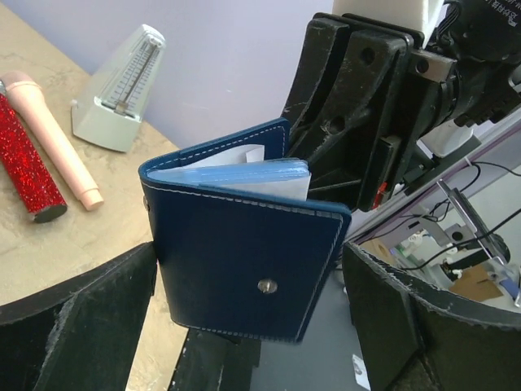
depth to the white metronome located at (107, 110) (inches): 19.8
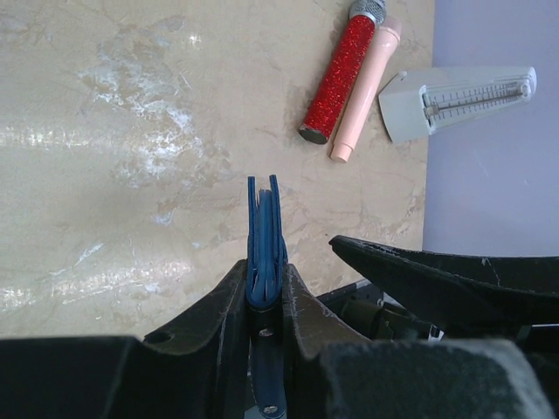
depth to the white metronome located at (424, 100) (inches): 20.6
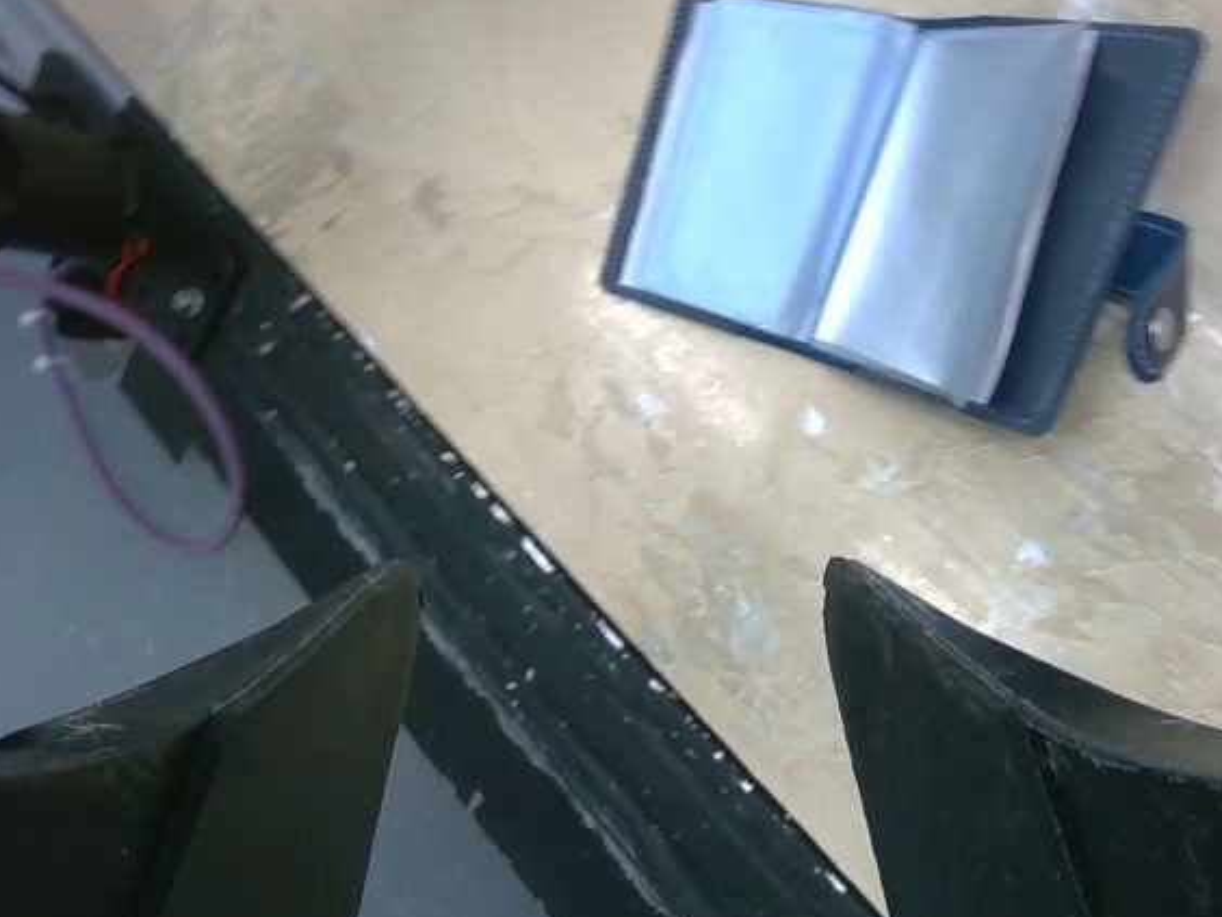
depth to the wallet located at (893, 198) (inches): 9.6
